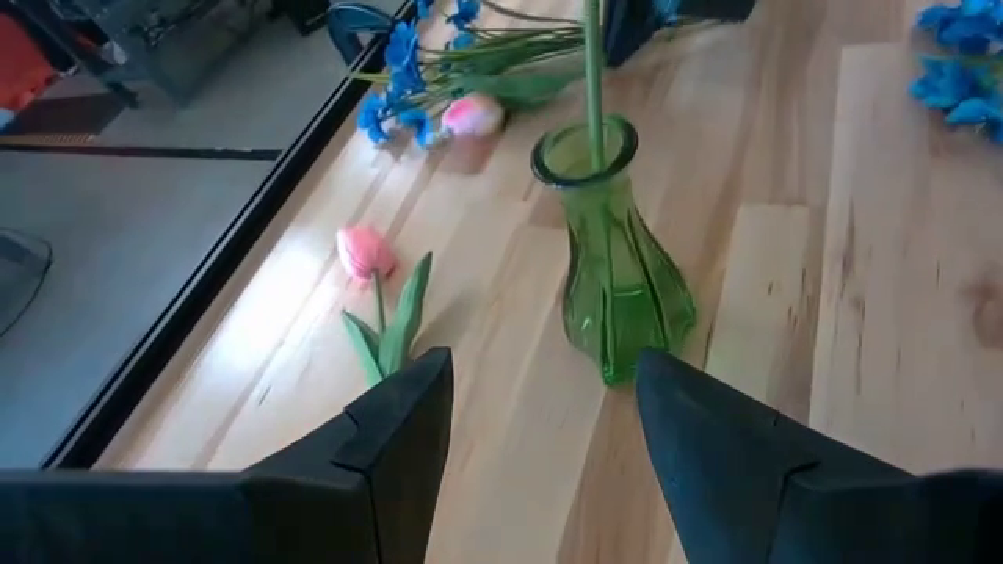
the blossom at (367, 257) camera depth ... 33.7 cm
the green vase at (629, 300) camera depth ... 22.1 cm
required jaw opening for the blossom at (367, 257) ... 3.4 cm
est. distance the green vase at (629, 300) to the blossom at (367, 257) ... 18.8 cm
